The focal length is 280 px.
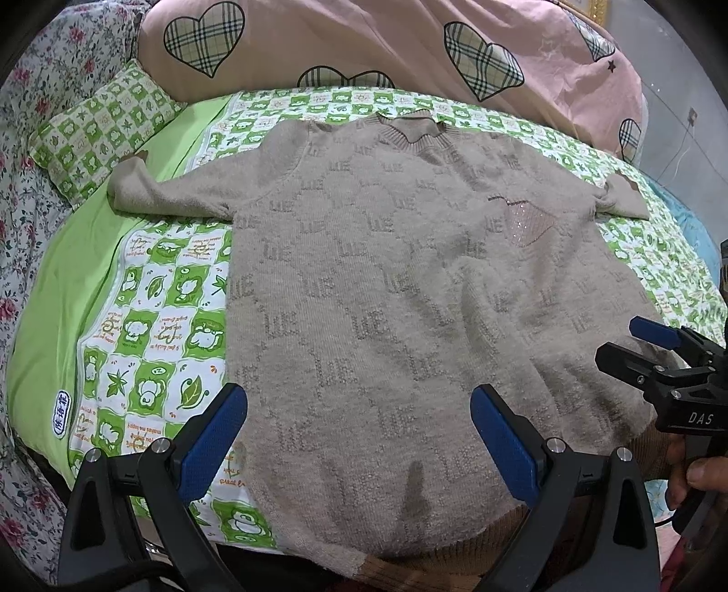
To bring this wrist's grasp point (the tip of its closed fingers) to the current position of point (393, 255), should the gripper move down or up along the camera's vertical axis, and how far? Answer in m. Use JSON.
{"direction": "up", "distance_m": 0.078}

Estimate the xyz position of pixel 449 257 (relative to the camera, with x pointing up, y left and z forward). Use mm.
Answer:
(41, -80, 236)

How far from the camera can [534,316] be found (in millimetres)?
199

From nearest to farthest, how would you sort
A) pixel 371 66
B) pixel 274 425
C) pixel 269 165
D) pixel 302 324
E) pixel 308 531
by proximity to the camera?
pixel 308 531, pixel 274 425, pixel 302 324, pixel 269 165, pixel 371 66

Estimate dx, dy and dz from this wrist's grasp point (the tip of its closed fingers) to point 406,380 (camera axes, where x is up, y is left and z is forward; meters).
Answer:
(-0.015, -0.032, 0.049)

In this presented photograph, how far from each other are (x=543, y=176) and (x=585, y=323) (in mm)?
258

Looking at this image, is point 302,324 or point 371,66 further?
point 371,66

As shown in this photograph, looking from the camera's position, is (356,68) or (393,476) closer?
(393,476)

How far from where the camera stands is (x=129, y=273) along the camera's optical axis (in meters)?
0.223

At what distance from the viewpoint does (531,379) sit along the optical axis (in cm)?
16.5

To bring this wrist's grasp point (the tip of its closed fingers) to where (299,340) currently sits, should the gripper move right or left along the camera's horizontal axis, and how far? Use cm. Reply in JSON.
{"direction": "left", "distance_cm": 4.1}

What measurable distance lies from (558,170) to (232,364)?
0.554 meters

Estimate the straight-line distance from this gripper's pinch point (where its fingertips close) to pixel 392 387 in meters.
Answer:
0.054

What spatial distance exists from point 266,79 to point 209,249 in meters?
0.476

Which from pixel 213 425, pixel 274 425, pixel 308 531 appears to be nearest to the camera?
pixel 213 425

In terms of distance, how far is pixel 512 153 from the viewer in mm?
343

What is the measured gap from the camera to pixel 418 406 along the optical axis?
0.558ft

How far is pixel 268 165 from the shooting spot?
1.051ft

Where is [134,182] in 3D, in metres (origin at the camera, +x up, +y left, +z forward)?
(0.181, 0.331, 0.286)

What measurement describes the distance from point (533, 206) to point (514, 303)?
0.165 metres

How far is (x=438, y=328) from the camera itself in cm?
20.0

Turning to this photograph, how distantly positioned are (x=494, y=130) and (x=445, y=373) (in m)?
0.528

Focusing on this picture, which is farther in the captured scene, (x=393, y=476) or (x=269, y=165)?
(x=269, y=165)

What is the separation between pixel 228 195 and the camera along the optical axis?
293 millimetres

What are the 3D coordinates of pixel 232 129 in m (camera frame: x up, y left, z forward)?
(0.310, 0.222, 0.388)

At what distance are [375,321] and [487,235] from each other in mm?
149

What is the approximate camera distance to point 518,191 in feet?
0.980
